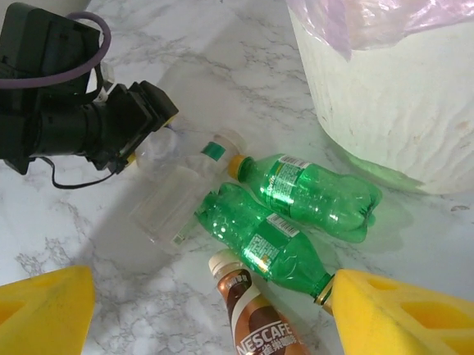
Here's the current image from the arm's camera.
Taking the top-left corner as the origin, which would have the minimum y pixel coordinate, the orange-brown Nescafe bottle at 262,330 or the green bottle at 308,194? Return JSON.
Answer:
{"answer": "the green bottle"}
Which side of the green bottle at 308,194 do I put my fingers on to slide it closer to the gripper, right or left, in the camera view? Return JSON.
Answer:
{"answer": "right"}
